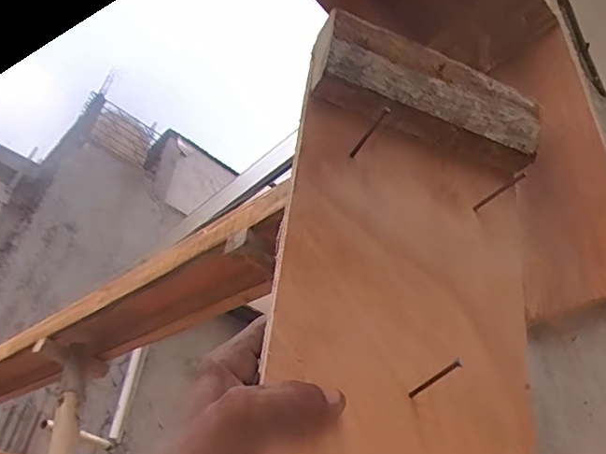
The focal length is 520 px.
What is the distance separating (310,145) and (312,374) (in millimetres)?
150

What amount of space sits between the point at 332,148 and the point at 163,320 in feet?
3.794

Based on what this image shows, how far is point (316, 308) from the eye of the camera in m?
0.298

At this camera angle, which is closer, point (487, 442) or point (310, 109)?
point (487, 442)

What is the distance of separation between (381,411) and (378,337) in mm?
41

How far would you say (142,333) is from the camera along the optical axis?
1.408m

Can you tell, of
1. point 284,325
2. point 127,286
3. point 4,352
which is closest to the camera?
point 284,325

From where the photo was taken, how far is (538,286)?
1.198 ft

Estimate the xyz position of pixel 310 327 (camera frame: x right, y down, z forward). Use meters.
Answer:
(0.004, 0.056, 0.290)

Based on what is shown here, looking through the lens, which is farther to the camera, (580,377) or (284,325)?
(580,377)

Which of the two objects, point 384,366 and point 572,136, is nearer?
point 384,366

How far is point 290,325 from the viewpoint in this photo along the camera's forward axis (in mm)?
288

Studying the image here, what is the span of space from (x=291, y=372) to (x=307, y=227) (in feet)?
0.292

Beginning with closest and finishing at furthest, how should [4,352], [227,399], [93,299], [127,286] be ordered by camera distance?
[227,399]
[127,286]
[93,299]
[4,352]

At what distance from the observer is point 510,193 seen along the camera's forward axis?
1.338 ft

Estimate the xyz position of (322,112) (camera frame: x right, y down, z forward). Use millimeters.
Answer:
(13, -78, 355)

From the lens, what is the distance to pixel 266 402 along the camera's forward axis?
0.829 ft

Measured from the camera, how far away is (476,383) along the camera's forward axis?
323 mm

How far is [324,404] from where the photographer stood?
26.8 cm

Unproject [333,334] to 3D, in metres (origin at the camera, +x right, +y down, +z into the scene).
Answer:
(0.017, 0.061, 0.294)

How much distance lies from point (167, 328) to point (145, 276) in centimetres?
24.0

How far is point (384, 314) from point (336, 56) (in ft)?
0.565

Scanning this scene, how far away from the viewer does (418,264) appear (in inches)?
13.55
